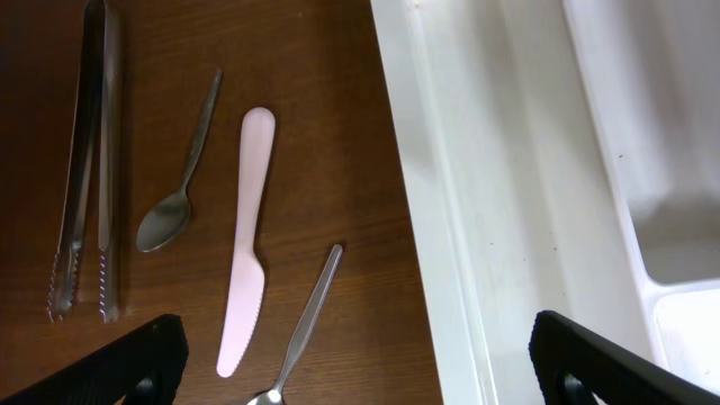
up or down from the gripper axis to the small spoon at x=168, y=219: down
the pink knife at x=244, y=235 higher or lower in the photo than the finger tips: higher
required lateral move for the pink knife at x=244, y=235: left
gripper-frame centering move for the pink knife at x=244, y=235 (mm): left 77, down 53
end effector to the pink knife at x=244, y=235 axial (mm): 136
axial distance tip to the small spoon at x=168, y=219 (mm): 151
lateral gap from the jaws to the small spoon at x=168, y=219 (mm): left 134
